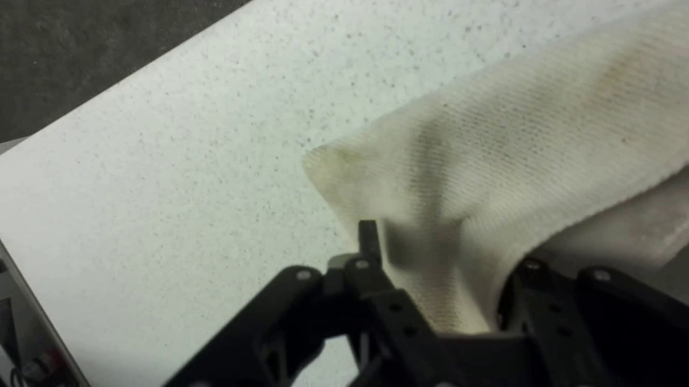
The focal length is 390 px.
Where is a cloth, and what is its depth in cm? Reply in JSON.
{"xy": [527, 153], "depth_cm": 13.5}
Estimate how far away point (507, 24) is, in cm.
13.8
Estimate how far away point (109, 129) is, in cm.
28.5
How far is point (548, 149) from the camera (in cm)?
13.2
